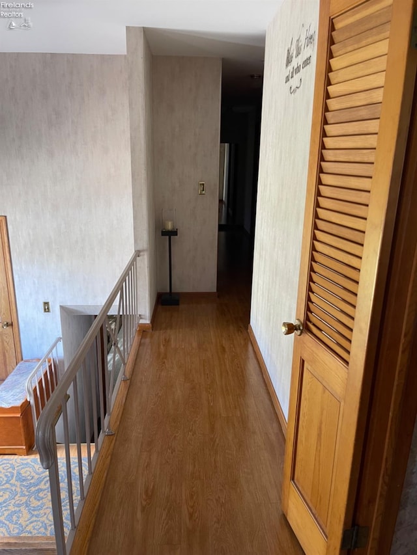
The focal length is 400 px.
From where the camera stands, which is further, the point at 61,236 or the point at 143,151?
the point at 61,236

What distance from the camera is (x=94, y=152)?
445cm

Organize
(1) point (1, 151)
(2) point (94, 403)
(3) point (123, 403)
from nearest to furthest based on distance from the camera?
(2) point (94, 403) → (3) point (123, 403) → (1) point (1, 151)

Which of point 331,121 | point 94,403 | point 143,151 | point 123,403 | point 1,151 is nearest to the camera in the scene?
point 331,121

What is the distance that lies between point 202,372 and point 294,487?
1.43m

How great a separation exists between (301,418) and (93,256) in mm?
3635

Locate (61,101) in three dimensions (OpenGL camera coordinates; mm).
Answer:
(-1577, 1888, -4316)

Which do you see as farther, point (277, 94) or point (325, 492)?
point (277, 94)

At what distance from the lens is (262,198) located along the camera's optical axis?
321 cm

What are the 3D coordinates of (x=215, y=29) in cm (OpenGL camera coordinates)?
(5, 198, -321)

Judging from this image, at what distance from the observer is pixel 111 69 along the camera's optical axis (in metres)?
4.25

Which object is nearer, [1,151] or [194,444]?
[194,444]

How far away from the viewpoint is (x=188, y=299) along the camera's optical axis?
469 centimetres

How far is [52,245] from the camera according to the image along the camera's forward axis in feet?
15.4

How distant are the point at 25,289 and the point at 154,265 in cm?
170

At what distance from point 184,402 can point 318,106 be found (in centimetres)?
199

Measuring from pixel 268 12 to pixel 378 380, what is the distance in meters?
2.67

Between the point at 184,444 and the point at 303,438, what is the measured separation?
88cm

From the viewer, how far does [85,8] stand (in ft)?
9.13

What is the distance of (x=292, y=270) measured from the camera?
2287 mm

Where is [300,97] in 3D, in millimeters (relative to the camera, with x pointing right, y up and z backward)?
(496, 971, -2164)

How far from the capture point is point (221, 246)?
7.66 metres

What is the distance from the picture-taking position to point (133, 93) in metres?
3.32
